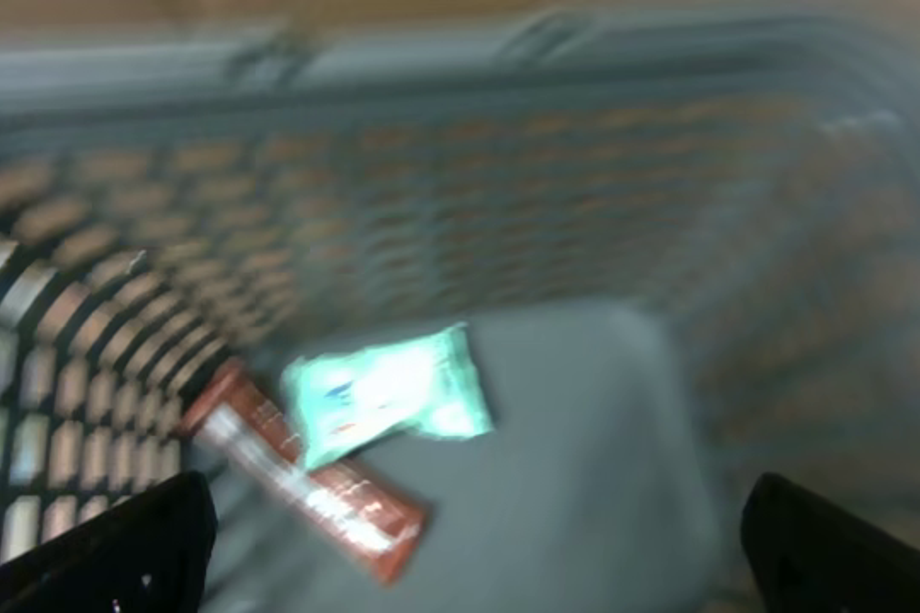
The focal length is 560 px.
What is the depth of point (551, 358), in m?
0.419
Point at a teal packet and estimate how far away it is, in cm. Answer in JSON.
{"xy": [380, 390], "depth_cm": 38.8}
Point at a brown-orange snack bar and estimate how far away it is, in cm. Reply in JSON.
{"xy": [368, 518], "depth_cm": 36.7}
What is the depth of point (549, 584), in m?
0.362
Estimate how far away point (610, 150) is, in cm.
25.6
